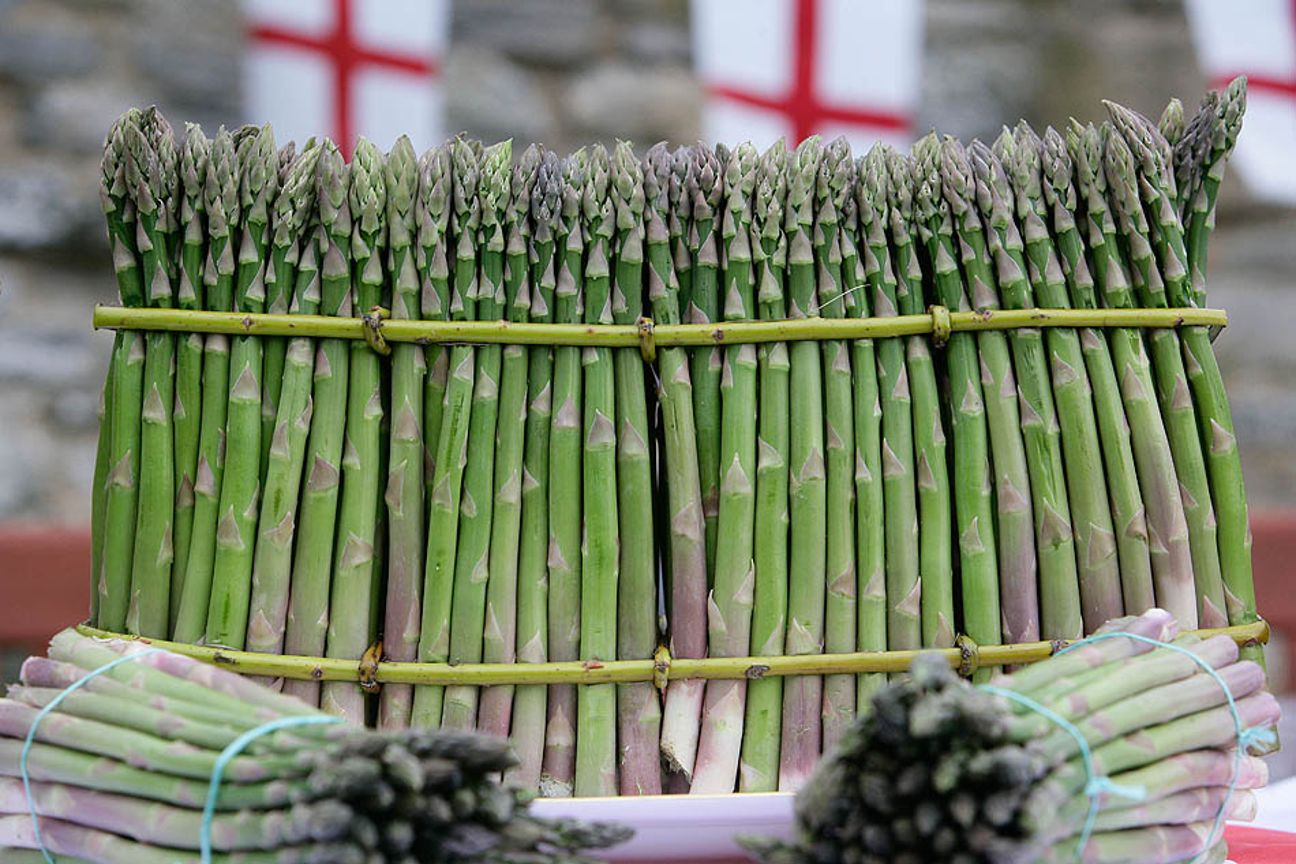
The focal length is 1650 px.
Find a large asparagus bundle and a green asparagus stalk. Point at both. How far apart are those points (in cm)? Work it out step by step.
Large asparagus bundle: at (673, 475), depth ≈ 56.2 cm
Green asparagus stalk: at (636, 492), depth ≈ 55.9 cm
Difference in the image plane ≈ 1.4 cm
Depth difference = 56.2 − 55.9 = 0.3 cm
Straight-line distance = √(difference in the image plane² + depth difference²) = √(1.4² + 0.3²) = 1.4 cm
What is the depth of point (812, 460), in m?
0.557
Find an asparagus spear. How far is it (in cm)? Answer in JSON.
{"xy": [734, 487], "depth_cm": 55.8}
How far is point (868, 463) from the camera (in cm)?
56.0
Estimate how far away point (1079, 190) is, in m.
0.577
